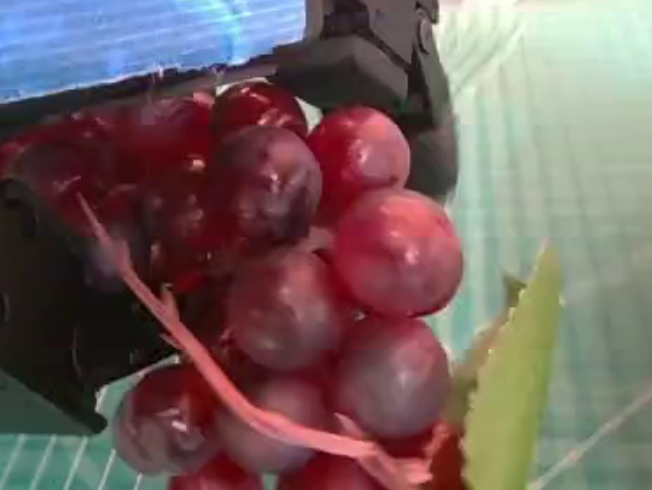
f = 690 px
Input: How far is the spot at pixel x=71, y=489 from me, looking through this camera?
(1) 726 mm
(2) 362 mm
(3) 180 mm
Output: 3
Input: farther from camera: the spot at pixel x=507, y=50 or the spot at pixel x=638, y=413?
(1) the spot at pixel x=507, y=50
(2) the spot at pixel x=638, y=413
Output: 1
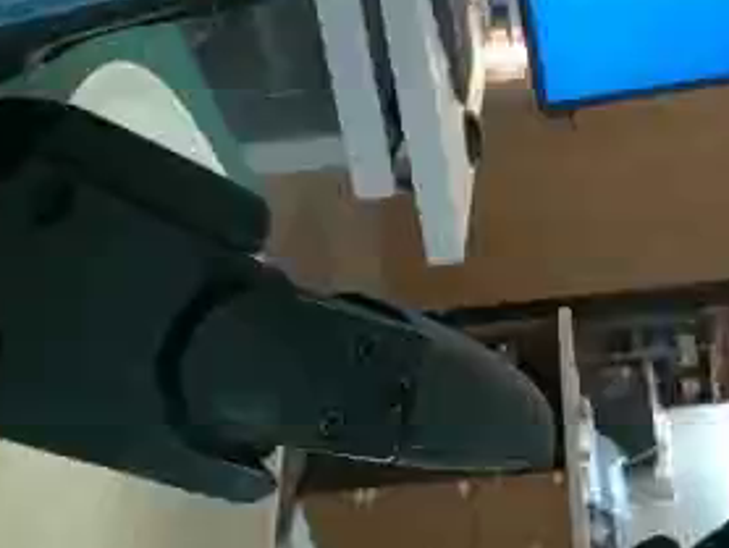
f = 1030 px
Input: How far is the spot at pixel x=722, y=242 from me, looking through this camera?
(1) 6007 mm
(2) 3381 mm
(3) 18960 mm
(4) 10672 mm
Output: 2
